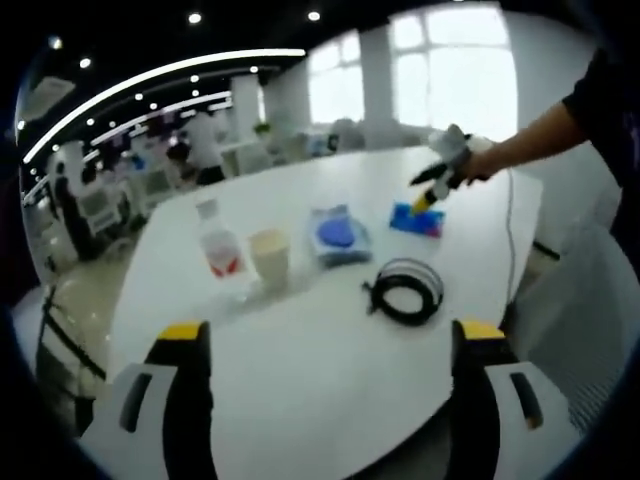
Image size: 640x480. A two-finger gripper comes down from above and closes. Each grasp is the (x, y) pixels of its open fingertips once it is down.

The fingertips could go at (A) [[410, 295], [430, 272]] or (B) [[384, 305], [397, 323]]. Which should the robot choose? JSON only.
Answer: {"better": "A", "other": "too_narrow"}

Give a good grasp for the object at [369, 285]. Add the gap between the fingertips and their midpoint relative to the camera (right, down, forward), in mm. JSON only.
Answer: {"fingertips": [[385, 323], [395, 305]], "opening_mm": 38, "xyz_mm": [91, 117, 285]}

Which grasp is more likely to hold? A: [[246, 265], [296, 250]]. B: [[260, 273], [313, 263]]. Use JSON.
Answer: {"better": "A", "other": "slips"}

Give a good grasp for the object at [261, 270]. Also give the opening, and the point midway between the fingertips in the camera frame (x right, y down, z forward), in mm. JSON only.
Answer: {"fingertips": [[247, 261], [295, 250]], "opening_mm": 85, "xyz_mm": [-96, 36, 348]}

